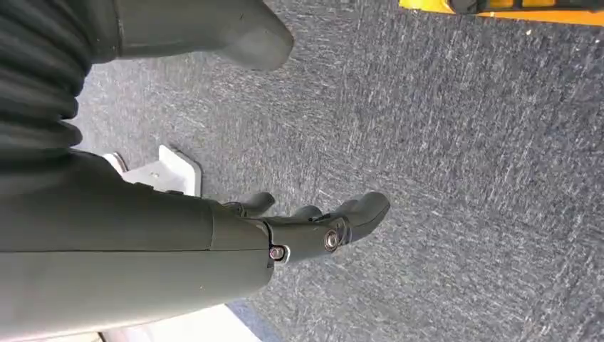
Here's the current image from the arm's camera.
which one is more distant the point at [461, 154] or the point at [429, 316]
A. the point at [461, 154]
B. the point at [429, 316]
B
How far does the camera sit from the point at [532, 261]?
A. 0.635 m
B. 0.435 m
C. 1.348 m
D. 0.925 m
B
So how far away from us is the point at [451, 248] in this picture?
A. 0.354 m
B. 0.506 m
B
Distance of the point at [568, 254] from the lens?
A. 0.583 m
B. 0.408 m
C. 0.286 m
B
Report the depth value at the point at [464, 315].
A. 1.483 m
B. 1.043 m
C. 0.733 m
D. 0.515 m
D
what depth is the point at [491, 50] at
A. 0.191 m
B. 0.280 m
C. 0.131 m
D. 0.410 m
D
